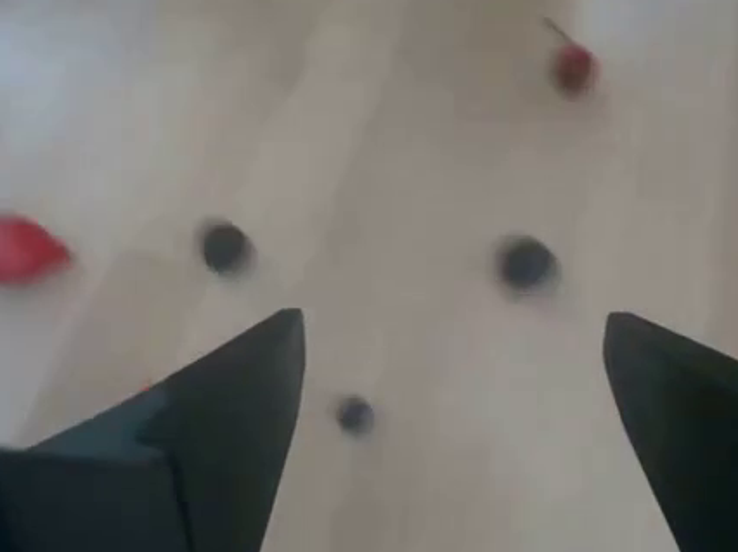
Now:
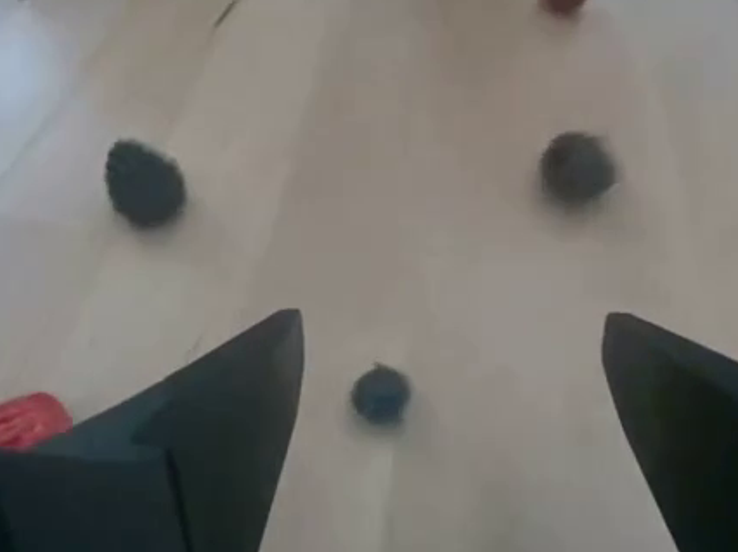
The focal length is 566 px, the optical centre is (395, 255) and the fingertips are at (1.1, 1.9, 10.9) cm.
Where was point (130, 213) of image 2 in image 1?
[210, 262]
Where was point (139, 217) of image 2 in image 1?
[215, 265]
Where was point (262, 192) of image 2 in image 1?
[300, 253]
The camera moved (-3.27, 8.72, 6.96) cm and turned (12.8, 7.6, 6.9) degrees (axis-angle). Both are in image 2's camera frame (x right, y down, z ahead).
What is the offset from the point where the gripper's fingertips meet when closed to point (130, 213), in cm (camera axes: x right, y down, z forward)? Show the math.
Same point in image 1: (210, 262)
Lens distortion: small
Without the rotation = (210, 262) rotated by (-12.8, -7.6, -6.9) degrees = (125, 424)
Shift in y = 424 − 213 = 211 px
Pixels from centre = 424 − 255 = 169 px
Depth = (focal length × move down − pixels from centre × move ahead) / shift = (566 × 8.72 − 169 × 6.96) / 211 = (4935.52 − 1176.24) / 211 = 3759.28 / 211 = 17.8 cm
Right of the camera = (x − centre x) × depth / focal length = (130 − 395) × 17.8 / 566 = -8.3 cm
Down from the camera = (y − centre y) × depth / focal length = (213 − 255) × 17.8 / 566 = -1.3 cm
From the fingertips = (right, down, depth) − fingertips = (-8.3, -1.3, 17.8) − (1.1, 1.9, 10.9) = (-9.4, -3.2, 6.9) cm
Is that point where the fingertips would close? no
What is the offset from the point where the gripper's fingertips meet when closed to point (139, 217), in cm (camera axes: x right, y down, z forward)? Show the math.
Same point in image 1: (215, 265)
Lens distortion: small
Without the rotation = (215, 265) rotated by (-12.8, -7.6, -6.9) degrees = (131, 427)
Shift in y = 427 − 217 = 210 px
Pixels from centre = 427 − 255 = 172 px
Depth = (focal length × move down − pixels from centre × move ahead) / shift = (566 × 8.72 − 172 × 6.96) / 210 = (4935.52 − 1197.12) / 210 = 3738.4 / 210 = 17.8 cm
Right of the camera = (x − centre x) × depth / focal length = (139 − 395) × 17.8 / 566 = -8.1 cm
Down from the camera = (y − centre y) × depth / focal length = (217 − 255) × 17.8 / 566 = -1.2 cm
From the fingertips = (right, down, depth) − fingertips = (-8.1, -1.2, 17.8) − (1.1, 1.9, 10.9) = (-9.2, -3.1, 6.9) cm
Is that point where the fingertips would close? no
